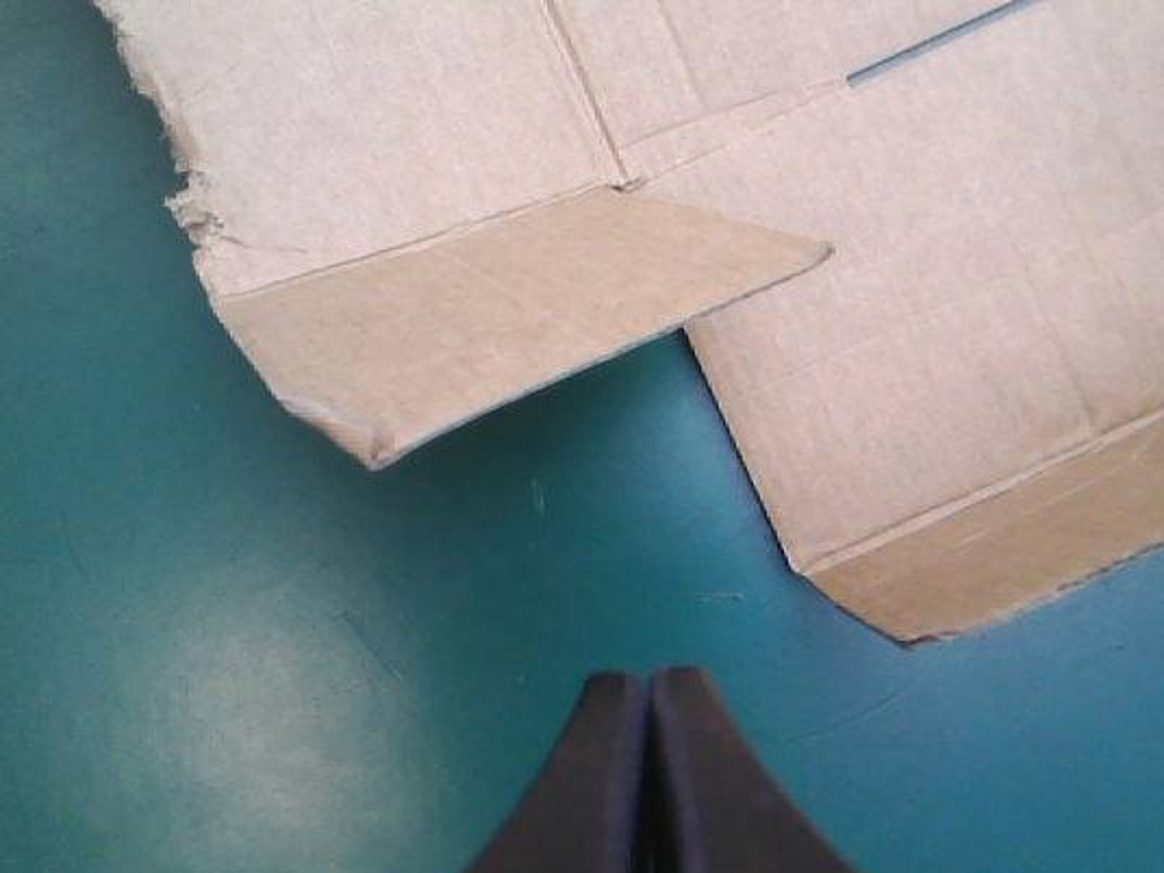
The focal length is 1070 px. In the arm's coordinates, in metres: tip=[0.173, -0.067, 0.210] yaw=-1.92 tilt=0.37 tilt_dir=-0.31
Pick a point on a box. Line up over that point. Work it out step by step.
Box: pixel (991, 285)
Going straight down, the gripper lands at: (649, 604)
Gap right in the image ≈ 0.081 m
Gap up in the image ≈ 0.072 m
Image right, in the arm's axes = (cos(yaw), sin(yaw)) = (cos(-1.92), sin(-1.92)) = (-0.342, -0.940)
Image up, in the arm's axes = (-sin(yaw), cos(yaw)) = (0.940, -0.342)
Move = gap right · image right + gap up · image up = 0.081 · (-0.342, -0.940) + 0.072 · (0.940, -0.342) = (0.040, -0.101) m
Goal = tip + move = (0.173, -0.067) + (0.040, -0.101) = (0.213, -0.168) m
Length of the move = √(0.040² + (-0.101)²) = 0.109 m
Lined up before the move (within 0.02 m)? 0.109 ≥ 0.02, so no
